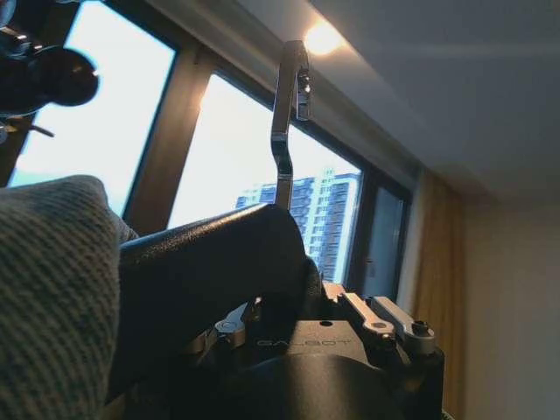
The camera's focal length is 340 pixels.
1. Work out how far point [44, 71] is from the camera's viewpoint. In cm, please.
roughly 15.9 cm
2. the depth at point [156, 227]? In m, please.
roughly 1.253 m
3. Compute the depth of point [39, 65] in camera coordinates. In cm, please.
roughly 15.9 cm
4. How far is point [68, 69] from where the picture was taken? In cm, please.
roughly 16.2 cm
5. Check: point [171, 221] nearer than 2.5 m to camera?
yes
